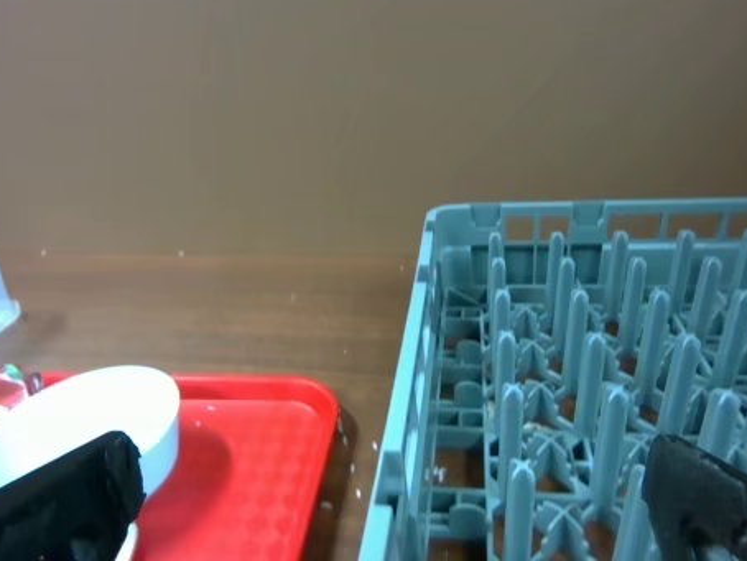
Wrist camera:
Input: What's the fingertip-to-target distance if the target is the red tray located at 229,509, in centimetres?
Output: 28.7cm
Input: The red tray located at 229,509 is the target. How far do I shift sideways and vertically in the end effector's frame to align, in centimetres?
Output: left: 10.3cm, down: 20.9cm
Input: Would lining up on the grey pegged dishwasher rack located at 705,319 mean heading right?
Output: yep
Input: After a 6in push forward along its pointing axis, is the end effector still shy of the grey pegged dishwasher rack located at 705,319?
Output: yep
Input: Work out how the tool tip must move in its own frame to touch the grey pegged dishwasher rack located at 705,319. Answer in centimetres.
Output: right: 24.3cm, down: 14.1cm, forward: 28.8cm
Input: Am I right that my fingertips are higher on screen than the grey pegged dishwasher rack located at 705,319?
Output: nope
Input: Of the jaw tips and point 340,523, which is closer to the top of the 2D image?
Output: the jaw tips
